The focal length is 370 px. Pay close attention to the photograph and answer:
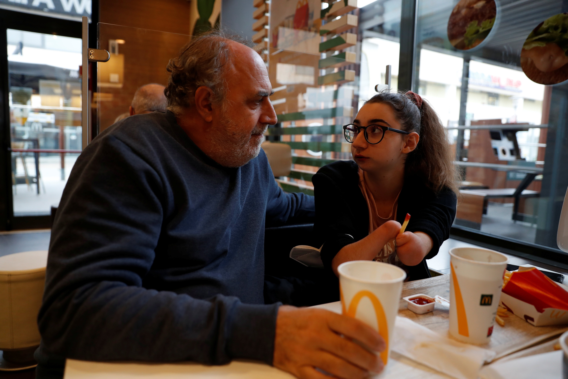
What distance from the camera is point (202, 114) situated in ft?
3.63

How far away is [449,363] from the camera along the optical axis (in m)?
0.58

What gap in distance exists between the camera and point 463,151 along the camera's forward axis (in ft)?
9.54

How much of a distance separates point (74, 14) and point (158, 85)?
338 centimetres

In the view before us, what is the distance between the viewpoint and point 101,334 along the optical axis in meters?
0.57

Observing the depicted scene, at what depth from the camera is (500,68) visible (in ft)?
8.20

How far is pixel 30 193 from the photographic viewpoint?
4730 millimetres

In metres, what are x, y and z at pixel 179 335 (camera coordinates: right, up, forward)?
(-0.16, -0.23, 0.57)

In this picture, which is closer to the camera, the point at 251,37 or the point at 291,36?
the point at 291,36

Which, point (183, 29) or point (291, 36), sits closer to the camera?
point (291, 36)

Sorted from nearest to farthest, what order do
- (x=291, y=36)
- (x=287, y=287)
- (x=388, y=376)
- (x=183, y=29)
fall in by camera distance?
(x=388, y=376) < (x=287, y=287) < (x=291, y=36) < (x=183, y=29)

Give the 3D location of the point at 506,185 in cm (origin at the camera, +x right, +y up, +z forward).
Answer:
(158, 3, 261)

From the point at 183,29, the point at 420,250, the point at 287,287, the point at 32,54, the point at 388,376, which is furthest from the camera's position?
the point at 183,29

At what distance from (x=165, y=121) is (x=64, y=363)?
68 centimetres

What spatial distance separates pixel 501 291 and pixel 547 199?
1.96 m

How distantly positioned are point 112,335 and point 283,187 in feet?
7.24

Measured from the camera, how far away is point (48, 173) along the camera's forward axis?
16.0 feet

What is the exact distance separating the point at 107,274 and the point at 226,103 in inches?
25.0

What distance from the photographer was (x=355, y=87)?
8.80ft

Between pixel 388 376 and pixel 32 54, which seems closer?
pixel 388 376

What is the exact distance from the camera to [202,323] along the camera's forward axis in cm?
58

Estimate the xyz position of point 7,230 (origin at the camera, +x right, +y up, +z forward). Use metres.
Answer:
(-3.42, -0.50, 4.54)

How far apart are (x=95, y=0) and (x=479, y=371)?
20.1 feet
